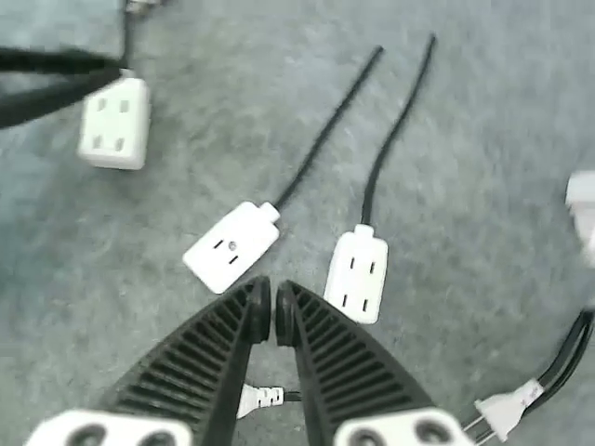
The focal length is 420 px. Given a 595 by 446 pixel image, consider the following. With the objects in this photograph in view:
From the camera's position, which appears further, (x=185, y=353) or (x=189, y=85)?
(x=189, y=85)

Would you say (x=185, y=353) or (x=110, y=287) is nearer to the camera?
(x=185, y=353)

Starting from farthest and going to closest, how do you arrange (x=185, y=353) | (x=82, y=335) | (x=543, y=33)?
(x=543, y=33)
(x=82, y=335)
(x=185, y=353)

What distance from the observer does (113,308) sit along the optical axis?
23.8 cm

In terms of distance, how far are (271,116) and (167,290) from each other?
0.397ft

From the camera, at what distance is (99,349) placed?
0.235 metres

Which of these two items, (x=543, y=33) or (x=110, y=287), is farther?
(x=543, y=33)

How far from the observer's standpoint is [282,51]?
0.839ft

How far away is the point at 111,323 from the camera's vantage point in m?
0.237

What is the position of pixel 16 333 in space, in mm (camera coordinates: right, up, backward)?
(-159, -60, -230)

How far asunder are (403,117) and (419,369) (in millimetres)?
154

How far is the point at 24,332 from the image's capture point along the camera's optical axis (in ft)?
0.757

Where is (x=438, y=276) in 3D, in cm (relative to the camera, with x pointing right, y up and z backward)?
(8.2, -3.3, -26.1)

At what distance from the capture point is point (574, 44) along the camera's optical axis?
10.96 inches

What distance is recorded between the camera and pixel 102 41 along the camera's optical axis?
249 mm

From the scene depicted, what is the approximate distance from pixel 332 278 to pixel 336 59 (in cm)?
13.3

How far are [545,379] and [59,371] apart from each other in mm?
285

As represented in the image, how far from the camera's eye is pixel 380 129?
0.858 ft

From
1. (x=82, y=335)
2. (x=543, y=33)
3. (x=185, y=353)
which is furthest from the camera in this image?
(x=543, y=33)

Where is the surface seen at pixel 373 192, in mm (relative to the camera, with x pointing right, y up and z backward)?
(42, 19, -260)

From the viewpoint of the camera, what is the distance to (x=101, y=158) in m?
0.228

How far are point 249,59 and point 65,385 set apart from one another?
0.700ft

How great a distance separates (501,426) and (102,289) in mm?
244
